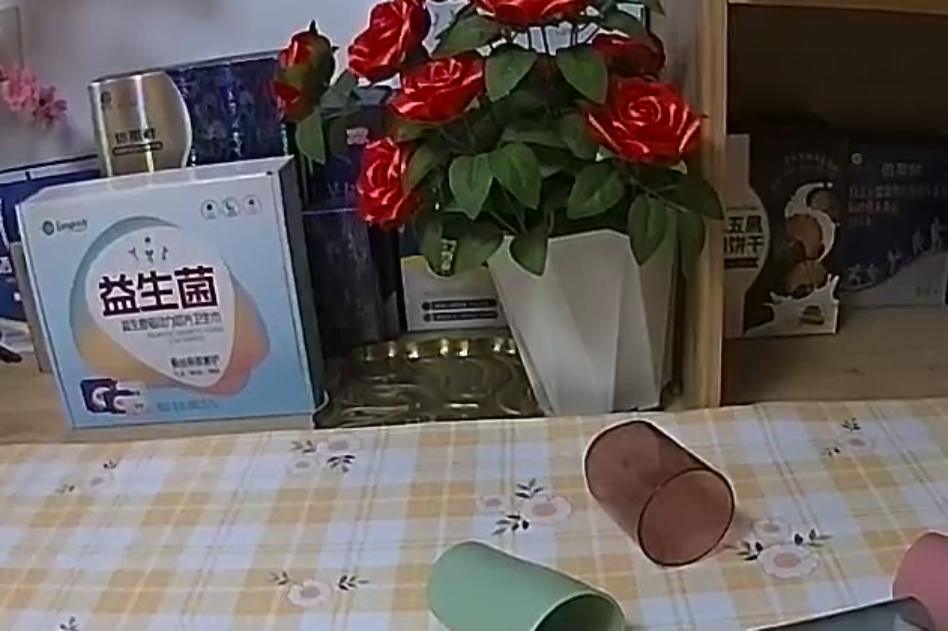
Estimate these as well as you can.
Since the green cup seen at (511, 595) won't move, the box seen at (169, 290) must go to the right in the image to meet it.
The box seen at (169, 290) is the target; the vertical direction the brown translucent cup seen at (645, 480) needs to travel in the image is up.
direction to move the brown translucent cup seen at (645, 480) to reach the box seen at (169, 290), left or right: left
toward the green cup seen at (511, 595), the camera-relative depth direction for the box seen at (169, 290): closer
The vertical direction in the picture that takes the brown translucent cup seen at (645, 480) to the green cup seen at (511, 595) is down.
